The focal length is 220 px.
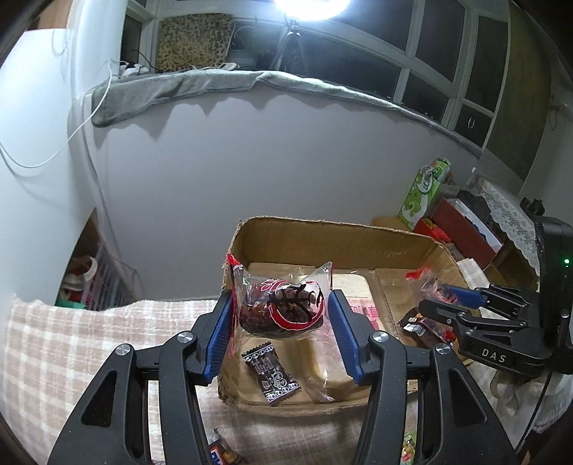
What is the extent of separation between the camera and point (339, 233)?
0.23 meters

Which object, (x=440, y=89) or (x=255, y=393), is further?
(x=440, y=89)

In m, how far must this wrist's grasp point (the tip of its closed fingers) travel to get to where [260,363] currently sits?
0.07

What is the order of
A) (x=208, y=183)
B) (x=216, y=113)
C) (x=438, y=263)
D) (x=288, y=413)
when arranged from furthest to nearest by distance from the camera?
(x=208, y=183) > (x=216, y=113) > (x=438, y=263) > (x=288, y=413)

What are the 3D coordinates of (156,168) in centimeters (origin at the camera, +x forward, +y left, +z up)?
(46.7, 31.3, 17.4)

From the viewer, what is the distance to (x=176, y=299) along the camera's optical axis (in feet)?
2.71

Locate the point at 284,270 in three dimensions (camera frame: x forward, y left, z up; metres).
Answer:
(0.245, -0.003, -0.036)

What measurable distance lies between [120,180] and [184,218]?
0.727 feet

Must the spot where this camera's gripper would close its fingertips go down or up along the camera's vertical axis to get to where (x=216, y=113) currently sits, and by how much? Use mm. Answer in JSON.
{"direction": "up", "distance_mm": 317}

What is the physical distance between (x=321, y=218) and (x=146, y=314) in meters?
0.63

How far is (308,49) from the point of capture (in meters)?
0.89

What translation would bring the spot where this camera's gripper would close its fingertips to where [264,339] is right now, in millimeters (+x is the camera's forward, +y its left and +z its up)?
(52, 16, -56)

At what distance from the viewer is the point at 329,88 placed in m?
0.44

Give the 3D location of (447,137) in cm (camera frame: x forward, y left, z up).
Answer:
(62.1, -64.8, 39.5)

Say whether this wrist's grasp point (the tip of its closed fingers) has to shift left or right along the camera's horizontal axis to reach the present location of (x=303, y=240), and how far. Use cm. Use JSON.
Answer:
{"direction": "right", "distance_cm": 2.3}

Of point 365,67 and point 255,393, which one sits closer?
point 255,393

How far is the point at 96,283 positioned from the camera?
0.47 meters

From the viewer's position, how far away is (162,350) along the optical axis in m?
0.06

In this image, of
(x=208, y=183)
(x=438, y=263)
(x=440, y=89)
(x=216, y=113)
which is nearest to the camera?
(x=438, y=263)

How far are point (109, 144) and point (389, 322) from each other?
2.123 ft

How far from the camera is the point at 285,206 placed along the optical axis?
25.96 inches

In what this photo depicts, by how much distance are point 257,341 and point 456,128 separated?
7.487ft

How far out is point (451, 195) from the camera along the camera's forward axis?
0.70 meters

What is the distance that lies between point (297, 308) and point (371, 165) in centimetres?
65.6

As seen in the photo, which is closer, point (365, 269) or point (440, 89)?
point (365, 269)

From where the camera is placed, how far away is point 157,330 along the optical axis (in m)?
0.17

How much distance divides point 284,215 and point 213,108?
0.38 m
